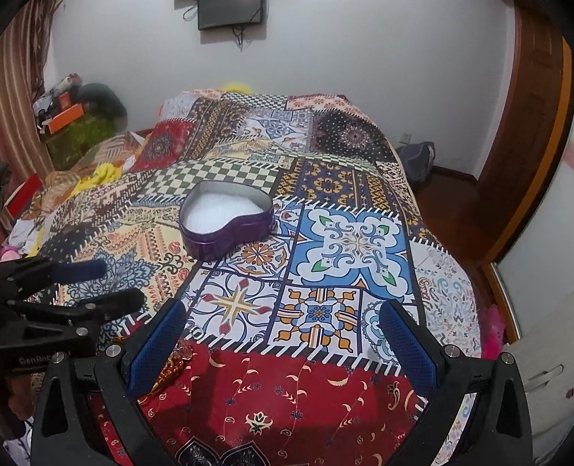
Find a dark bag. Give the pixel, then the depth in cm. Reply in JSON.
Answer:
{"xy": [419, 160], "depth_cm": 126.1}

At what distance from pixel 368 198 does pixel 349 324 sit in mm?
207

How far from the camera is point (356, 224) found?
0.26 metres

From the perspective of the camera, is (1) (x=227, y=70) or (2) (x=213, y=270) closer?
(2) (x=213, y=270)

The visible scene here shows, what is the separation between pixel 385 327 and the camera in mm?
104

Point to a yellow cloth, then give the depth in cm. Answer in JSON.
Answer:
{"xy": [100, 175], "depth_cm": 51.1}

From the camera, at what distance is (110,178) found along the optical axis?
53.8cm

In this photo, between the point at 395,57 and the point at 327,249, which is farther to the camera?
the point at 395,57

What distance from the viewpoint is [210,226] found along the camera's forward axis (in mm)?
215

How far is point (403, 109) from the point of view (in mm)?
1305

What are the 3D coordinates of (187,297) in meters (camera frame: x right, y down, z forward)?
(-0.083, 0.054, 0.176)

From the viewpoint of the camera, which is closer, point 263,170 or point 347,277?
point 347,277

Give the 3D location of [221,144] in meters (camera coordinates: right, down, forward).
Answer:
(-0.173, -0.238, 0.569)

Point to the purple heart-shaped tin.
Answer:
(225, 224)

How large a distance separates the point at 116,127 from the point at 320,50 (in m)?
1.62

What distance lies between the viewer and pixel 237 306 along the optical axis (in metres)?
0.17

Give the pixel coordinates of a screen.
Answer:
[232, 7]

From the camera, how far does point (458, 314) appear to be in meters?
0.18

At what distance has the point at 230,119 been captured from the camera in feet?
2.02

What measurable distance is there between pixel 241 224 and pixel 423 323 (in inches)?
7.71

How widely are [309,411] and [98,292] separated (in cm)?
22.9
